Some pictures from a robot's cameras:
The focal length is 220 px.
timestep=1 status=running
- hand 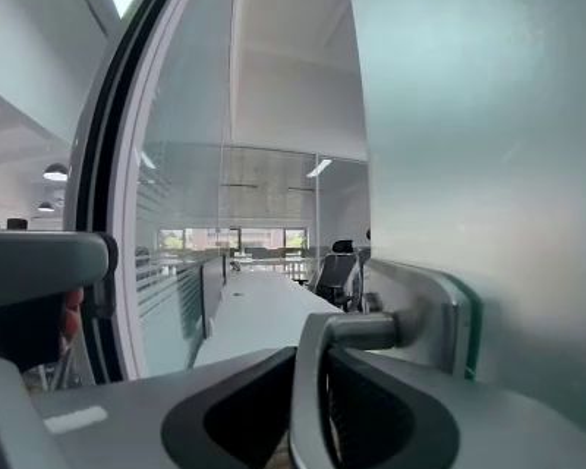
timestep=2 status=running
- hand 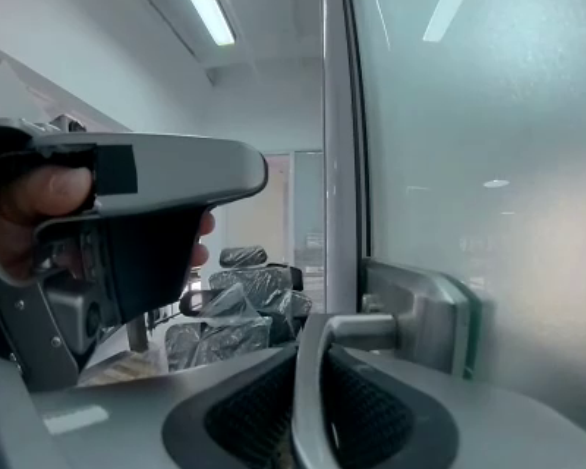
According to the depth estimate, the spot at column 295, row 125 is 3.1 meters from the camera.
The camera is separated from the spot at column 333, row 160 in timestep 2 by 0.3 meters.
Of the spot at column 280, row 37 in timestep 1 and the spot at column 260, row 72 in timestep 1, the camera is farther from the spot at column 260, row 72 in timestep 1.
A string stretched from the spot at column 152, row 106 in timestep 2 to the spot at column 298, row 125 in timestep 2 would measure 1.9 meters.
